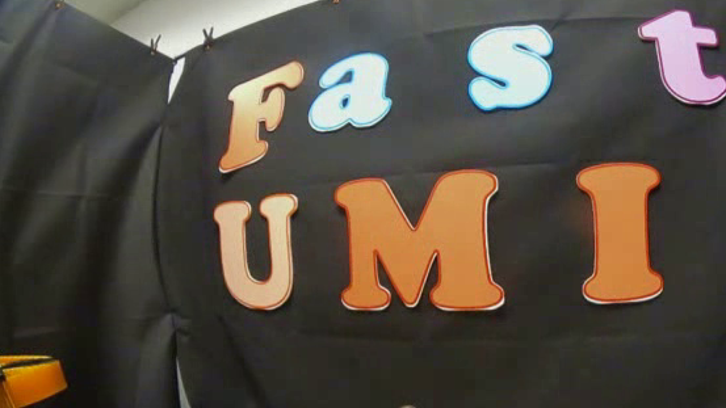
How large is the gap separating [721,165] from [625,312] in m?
0.384

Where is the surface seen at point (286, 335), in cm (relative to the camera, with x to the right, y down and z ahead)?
(-20.6, 34.1, 96.7)

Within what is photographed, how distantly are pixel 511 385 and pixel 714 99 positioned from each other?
78.8cm

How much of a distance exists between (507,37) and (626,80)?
283 mm

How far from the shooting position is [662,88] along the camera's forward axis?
0.646m

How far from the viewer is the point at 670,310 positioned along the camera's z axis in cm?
58.5

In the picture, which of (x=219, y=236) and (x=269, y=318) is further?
(x=219, y=236)

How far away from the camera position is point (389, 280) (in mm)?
866

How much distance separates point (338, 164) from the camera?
950 millimetres

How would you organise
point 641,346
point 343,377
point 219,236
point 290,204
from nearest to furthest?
point 641,346, point 343,377, point 290,204, point 219,236

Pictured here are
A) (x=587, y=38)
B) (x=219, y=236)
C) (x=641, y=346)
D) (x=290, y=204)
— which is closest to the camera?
(x=641, y=346)

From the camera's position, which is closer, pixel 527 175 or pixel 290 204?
pixel 527 175

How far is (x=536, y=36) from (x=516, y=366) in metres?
0.788

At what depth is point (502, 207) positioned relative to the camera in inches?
30.11

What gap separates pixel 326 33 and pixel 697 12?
91.8cm

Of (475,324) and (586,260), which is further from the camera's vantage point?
(475,324)

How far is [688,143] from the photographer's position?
1.994ft

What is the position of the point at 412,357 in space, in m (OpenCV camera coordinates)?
(0.086, 0.356, 0.814)

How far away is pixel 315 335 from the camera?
92.7cm

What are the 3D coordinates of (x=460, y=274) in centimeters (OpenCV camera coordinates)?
(18.6, 15.6, 78.7)

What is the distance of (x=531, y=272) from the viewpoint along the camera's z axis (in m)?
0.722

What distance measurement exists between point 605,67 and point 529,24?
0.211 meters

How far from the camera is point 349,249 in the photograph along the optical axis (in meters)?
0.905
